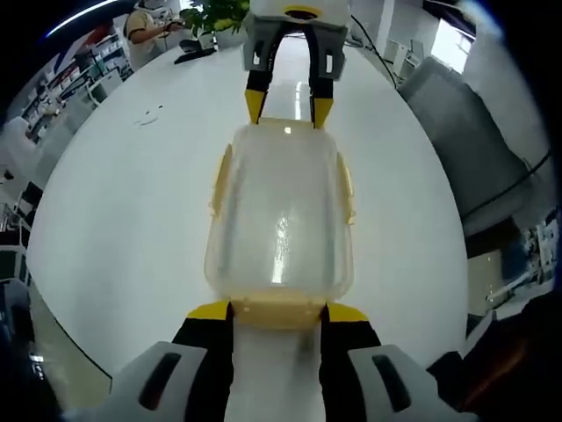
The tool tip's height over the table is 43 millimeters.
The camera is 177 millimeters above the table.
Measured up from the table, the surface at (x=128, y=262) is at 0 millimeters.
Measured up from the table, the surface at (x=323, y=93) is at 86 millimeters.
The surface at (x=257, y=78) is 98 millimeters above the table.
